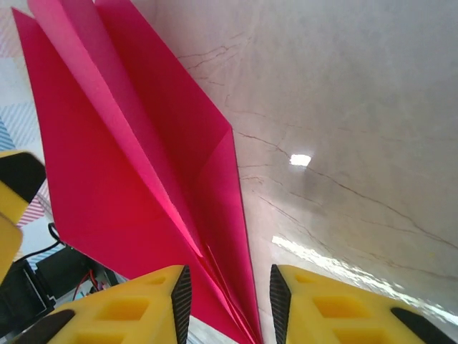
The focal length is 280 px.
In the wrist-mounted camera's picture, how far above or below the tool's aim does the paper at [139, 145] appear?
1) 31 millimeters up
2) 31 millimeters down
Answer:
1
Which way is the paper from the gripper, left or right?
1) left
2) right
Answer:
1
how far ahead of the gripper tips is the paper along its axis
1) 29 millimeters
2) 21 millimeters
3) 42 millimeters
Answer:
3
